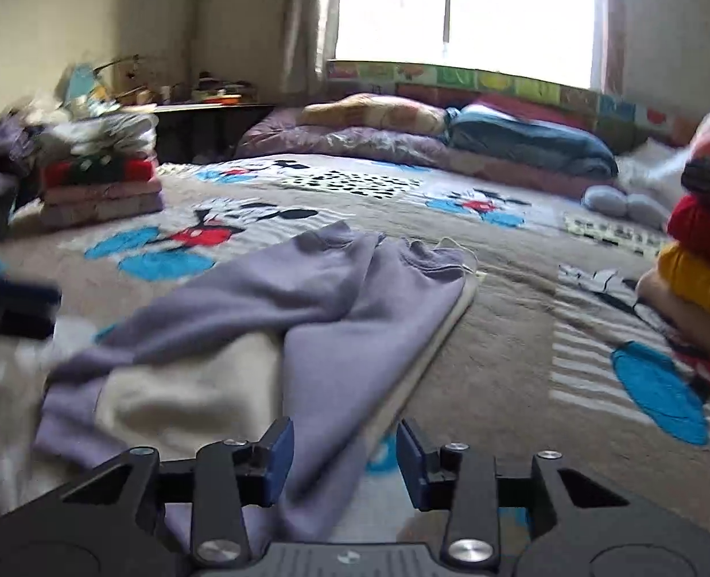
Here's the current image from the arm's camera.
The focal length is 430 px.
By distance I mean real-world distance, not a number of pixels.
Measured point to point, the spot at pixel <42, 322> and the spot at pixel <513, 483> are 0.277m apart.
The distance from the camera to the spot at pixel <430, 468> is 0.087m.
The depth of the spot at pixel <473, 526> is 0.060m.
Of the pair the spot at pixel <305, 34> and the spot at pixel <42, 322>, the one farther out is the spot at pixel <305, 34>.
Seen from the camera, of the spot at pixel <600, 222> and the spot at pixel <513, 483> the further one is the spot at pixel <600, 222>.
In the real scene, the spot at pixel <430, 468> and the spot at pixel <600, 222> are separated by 0.936m, point to point.
